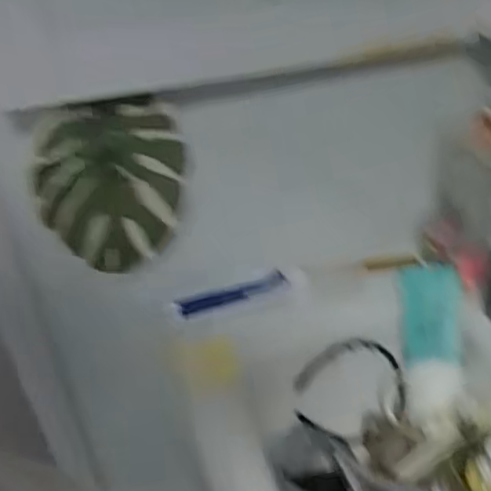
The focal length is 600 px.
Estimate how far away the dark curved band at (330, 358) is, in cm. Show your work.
Endpoints: (293, 388), (405, 388)
True size ≈ 13.8 cm
Size in the image = 405 − 293 = 112 px
Depth = focal length × true size ÷ size in the image = 600 × 13.8 ÷ 112 = 73.9 cm
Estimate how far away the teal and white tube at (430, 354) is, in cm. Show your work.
Endpoints: (428, 265), (436, 419)
True size ≈ 19.2 cm
Size in the image = √((436 − 428)² + (419 − 265)²) = 154 px
Depth = focal length × true size ÷ size in the image = 600 × 19.2 ÷ 154 = 74.8 cm
